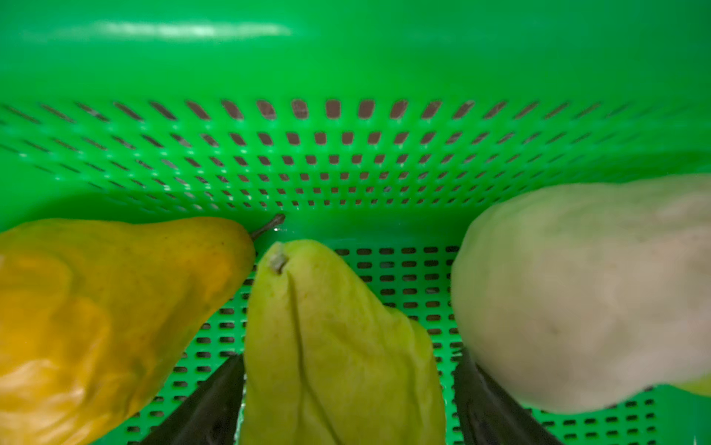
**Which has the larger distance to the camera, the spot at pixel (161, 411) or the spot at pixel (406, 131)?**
spot at pixel (161, 411)

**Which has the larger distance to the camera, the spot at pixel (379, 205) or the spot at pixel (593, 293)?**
spot at pixel (379, 205)

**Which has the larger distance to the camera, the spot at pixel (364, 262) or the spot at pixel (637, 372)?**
spot at pixel (364, 262)

